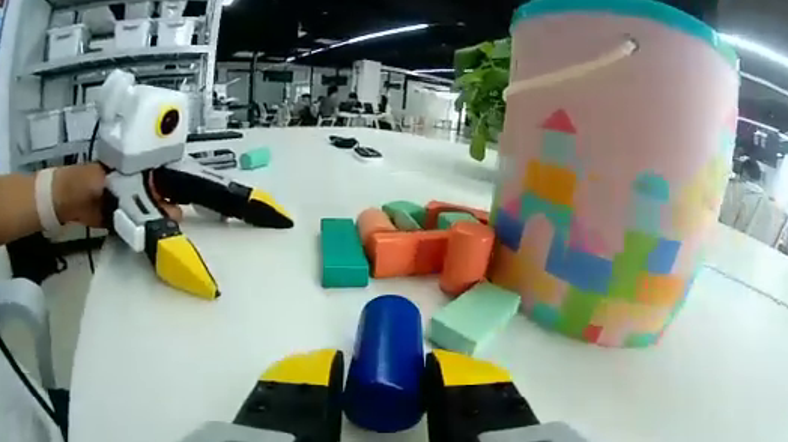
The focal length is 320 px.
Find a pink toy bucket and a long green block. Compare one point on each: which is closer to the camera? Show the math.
Pink toy bucket: pixel (611, 167), depth: about 12.5 cm
Long green block: pixel (343, 251), depth: about 21.5 cm
Comparison: 12.5 < 21.5
Closer to the camera: pink toy bucket
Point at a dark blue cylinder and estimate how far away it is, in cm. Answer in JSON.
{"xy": [388, 355], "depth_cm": 10.6}
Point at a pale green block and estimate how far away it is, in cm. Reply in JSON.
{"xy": [475, 314], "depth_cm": 15.5}
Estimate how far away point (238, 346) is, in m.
0.136
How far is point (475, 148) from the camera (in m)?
0.604
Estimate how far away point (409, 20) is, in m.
4.378
